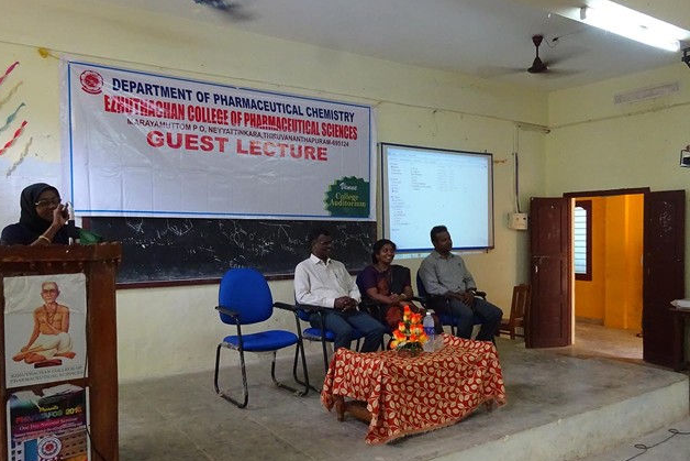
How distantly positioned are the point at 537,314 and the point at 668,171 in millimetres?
2024

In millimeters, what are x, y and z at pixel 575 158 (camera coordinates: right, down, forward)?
(2727, -847, 6504)

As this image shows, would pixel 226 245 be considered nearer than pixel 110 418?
No

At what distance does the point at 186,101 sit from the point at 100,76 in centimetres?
63

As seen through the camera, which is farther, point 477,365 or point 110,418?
point 477,365

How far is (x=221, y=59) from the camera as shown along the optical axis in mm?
4522

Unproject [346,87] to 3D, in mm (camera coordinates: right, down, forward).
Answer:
(16, -1353, 5188)

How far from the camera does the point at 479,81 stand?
20.3 ft

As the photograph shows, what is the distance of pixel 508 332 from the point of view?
20.7ft

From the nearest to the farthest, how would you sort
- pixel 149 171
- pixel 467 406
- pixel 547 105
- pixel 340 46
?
pixel 467 406
pixel 149 171
pixel 340 46
pixel 547 105

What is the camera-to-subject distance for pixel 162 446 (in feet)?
9.30

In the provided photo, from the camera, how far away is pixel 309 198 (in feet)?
16.3

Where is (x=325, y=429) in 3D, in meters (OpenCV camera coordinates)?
(-0.11, 1.10, 3.07)

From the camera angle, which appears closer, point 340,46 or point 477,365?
point 477,365

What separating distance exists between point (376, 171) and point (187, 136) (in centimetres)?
187

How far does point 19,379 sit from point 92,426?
35 cm

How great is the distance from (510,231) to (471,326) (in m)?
2.29

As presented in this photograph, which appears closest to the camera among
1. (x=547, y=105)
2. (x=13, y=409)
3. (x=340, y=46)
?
(x=13, y=409)

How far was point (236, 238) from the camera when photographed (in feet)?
15.1

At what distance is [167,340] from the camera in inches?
170

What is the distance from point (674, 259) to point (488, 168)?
2068mm

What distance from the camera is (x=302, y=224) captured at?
493 centimetres

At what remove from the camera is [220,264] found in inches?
178
